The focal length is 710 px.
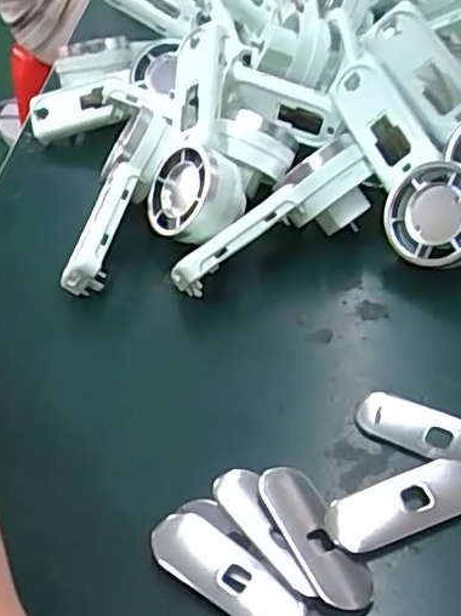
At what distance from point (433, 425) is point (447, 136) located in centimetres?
12.6

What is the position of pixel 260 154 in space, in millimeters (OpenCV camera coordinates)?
(13, -66, 309)

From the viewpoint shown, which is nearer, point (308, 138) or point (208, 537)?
point (208, 537)

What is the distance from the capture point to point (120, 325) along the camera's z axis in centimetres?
28.9

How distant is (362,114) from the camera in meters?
0.296

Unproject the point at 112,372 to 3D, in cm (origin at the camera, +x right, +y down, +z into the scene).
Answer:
(-4.5, 2.5, 26.8)

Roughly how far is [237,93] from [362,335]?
129 millimetres

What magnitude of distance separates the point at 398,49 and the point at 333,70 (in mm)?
36

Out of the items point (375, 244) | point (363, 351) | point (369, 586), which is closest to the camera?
point (369, 586)

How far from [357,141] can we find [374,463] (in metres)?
0.135

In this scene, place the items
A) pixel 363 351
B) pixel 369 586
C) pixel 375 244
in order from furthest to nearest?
pixel 375 244 → pixel 363 351 → pixel 369 586

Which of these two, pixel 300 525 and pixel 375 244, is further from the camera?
pixel 375 244

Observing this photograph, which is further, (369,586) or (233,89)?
(233,89)

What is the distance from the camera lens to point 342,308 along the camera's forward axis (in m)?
0.280

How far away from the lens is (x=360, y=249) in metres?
0.299

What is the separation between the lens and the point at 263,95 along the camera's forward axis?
31.9cm

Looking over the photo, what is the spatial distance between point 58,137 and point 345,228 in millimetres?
163

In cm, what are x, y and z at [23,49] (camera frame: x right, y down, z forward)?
(-28.4, -35.5, 99.8)

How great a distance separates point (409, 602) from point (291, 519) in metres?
0.041

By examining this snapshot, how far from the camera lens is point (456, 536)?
8.27 inches

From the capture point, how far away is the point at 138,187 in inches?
12.79

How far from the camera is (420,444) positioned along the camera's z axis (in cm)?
23.2

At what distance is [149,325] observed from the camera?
0.285 meters
